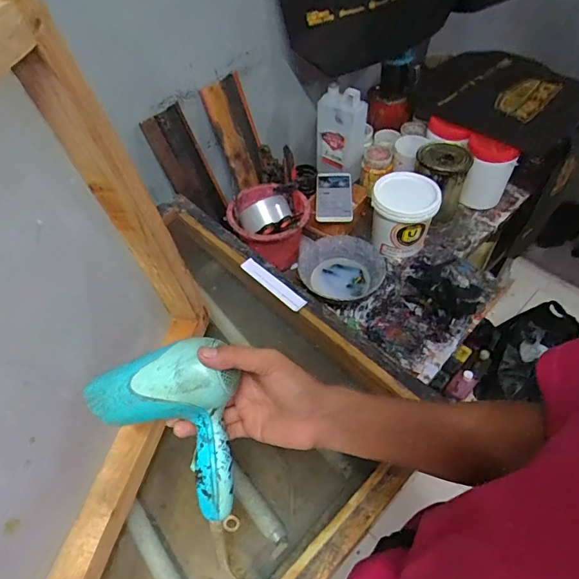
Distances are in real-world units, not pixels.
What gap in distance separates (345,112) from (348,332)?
51.1 cm

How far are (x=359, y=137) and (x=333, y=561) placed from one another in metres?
0.83

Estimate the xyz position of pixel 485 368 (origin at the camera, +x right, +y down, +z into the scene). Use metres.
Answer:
(0.614, 0.249, 1.361)

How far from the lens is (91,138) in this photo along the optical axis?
14.71 inches

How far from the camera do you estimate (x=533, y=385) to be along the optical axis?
138.3 cm

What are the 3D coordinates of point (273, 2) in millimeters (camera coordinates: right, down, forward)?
(-31, -542, 829)

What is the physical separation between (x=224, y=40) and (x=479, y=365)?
1.14m

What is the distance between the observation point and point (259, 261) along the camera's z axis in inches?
26.92

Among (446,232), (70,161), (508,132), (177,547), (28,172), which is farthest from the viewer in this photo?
(508,132)

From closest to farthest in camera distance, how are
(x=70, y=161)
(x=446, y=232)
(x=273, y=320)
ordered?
(x=70, y=161) < (x=273, y=320) < (x=446, y=232)

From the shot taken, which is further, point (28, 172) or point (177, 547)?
point (177, 547)

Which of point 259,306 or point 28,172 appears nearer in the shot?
point 28,172

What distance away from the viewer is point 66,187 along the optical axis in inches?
15.77

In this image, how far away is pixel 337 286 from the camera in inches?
32.02

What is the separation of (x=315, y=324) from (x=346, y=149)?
0.51 metres

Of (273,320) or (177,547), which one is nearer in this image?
(177,547)

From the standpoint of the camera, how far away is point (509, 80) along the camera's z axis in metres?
1.00

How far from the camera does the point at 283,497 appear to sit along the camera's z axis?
578mm

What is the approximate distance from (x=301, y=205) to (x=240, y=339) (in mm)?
287

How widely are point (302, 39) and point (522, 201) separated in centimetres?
59.1

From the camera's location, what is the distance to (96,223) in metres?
0.44

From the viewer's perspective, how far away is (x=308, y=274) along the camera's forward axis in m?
0.80

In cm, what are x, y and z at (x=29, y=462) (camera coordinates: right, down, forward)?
(-23.0, 15.2, 37.2)
